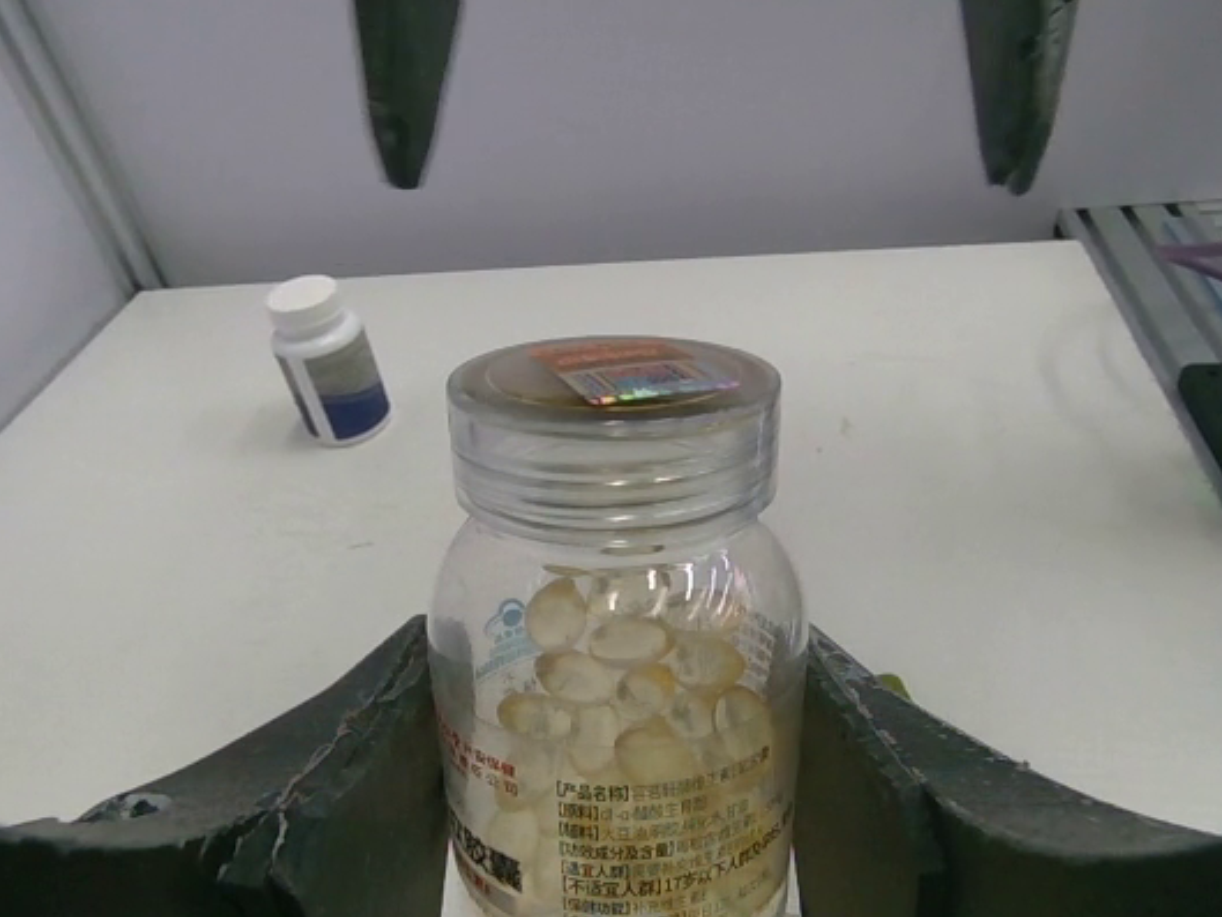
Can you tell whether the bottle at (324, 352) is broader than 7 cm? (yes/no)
No
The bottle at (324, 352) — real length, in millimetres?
About 92 mm
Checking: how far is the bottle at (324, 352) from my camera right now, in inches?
About 19.0 in
